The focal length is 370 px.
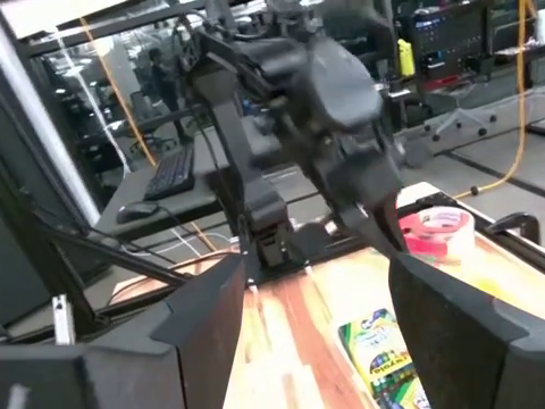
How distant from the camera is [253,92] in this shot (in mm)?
404

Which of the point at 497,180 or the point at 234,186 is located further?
the point at 497,180

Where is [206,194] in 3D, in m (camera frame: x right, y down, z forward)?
(-0.186, -0.028, 1.044)

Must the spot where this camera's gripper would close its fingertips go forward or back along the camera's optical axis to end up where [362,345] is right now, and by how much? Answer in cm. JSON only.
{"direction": "forward", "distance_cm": 35.0}

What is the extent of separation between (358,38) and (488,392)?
3.96 meters

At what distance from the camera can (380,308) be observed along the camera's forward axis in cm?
50.3

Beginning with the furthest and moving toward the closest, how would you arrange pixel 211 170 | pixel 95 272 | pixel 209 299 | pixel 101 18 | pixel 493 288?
pixel 101 18 > pixel 95 272 > pixel 211 170 > pixel 493 288 > pixel 209 299

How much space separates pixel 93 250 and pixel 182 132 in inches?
124.60

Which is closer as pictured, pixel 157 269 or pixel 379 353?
pixel 379 353

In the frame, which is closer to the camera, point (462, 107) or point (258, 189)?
point (258, 189)

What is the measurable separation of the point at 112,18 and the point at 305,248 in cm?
356.0

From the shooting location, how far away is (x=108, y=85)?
343.3 centimetres

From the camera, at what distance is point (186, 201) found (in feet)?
3.41

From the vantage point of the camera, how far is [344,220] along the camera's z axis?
37.8 cm

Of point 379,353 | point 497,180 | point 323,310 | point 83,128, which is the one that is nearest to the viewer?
point 379,353

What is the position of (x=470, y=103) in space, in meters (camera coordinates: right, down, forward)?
(1.995, -1.013, 3.605)

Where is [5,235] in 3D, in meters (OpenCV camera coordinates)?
(-1.853, 0.216, 2.594)

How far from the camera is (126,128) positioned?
356.2cm

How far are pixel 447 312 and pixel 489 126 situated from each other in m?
3.93

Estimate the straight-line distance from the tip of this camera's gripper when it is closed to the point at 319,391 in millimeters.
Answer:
406

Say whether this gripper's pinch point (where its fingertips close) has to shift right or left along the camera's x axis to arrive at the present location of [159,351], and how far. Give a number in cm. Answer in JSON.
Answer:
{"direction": "left", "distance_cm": 3.1}

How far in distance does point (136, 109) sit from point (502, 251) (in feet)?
11.60

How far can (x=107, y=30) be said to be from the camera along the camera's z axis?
3235mm

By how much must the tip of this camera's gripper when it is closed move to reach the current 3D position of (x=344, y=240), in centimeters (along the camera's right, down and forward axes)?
(13.0, 5.3, 62.3)

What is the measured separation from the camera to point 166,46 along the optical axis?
11.127 ft

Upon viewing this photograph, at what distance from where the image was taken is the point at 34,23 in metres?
3.12

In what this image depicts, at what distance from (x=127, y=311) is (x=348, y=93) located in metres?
0.60
